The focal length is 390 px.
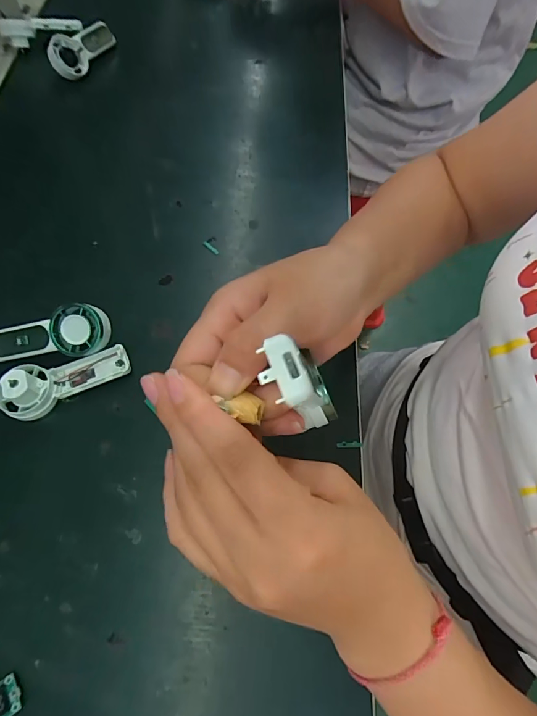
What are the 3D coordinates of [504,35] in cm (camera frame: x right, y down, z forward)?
(32.2, -44.0, 53.7)

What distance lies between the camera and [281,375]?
12.8 cm

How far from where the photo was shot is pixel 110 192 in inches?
15.06

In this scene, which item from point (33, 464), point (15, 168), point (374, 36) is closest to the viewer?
point (33, 464)

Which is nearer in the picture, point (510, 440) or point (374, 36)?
point (510, 440)

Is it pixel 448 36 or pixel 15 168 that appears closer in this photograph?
pixel 15 168

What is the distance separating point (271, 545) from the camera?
0.444ft

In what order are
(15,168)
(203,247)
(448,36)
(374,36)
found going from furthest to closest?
(374,36), (448,36), (15,168), (203,247)

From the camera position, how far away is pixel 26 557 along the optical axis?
255mm

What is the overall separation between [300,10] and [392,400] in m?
0.601

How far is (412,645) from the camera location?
0.543ft

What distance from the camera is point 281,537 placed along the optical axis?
13.4 cm

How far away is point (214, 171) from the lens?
401 millimetres

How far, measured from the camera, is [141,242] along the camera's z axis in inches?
14.20

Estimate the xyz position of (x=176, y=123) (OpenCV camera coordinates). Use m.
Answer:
(-0.100, -0.254, 0.426)

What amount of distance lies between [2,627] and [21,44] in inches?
23.42

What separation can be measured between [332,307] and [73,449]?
22.3cm

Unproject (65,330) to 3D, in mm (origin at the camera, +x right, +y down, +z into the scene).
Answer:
(-150, -20, 291)

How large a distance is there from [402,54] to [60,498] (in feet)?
2.128

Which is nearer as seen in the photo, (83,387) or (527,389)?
(527,389)

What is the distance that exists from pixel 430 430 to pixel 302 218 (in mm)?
227

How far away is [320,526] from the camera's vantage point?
5.34 inches

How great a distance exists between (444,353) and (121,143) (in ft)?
1.263
